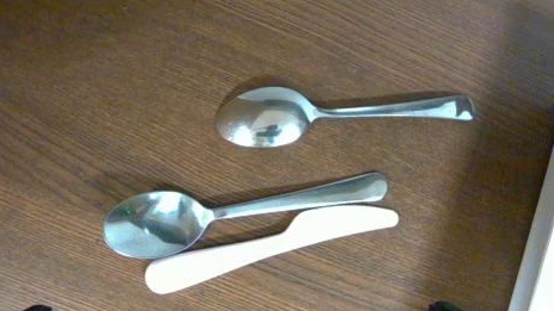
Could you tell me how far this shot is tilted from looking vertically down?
about 16°
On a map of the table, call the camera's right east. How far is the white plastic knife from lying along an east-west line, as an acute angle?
about 17°
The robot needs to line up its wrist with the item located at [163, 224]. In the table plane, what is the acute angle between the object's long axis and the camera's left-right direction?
about 7°
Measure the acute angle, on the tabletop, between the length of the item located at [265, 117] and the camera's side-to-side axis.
about 2°
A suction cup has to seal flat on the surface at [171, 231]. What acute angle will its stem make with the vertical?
about 25°
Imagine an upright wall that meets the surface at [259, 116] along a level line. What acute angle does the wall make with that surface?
about 78°
